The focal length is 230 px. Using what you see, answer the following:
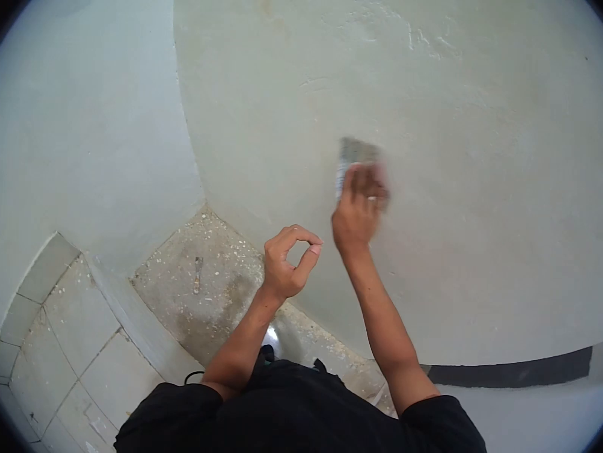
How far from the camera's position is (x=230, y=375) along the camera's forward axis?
35.2 cm

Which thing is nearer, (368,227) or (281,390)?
(368,227)

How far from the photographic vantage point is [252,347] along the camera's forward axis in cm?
36.1

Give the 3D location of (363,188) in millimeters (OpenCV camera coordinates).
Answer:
(100, -61, 363)

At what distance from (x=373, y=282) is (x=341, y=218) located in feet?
0.426

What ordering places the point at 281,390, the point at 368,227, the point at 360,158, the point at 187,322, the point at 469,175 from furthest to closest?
the point at 187,322
the point at 281,390
the point at 368,227
the point at 360,158
the point at 469,175

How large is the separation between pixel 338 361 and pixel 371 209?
4.387 ft

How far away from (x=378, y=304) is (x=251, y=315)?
0.222m

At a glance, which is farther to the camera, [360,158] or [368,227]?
[368,227]

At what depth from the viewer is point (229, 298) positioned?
0.954 m

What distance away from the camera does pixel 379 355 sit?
371 millimetres

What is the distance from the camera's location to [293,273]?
32.4 centimetres

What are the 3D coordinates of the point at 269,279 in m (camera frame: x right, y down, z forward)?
(-0.049, 0.080, 0.344)

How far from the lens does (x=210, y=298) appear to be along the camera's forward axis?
36.90 inches

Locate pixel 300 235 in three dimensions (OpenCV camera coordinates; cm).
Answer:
(-0.1, 1.3, 33.1)

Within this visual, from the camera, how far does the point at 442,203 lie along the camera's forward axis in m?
0.294

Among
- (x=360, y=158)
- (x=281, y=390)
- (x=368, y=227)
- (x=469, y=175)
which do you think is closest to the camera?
(x=469, y=175)

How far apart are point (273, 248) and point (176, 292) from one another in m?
0.838

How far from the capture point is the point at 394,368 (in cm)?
32.8

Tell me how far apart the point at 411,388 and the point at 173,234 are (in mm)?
1121

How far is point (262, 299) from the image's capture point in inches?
13.94

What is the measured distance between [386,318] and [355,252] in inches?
5.24
